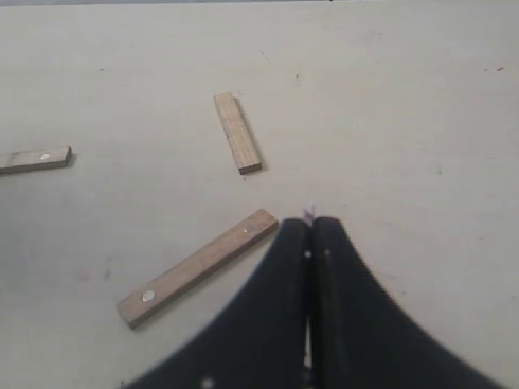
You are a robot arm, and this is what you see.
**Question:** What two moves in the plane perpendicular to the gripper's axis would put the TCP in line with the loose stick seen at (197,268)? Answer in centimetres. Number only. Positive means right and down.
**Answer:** -7.1, 13.1

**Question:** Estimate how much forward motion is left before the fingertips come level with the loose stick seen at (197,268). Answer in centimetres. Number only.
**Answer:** 17.6

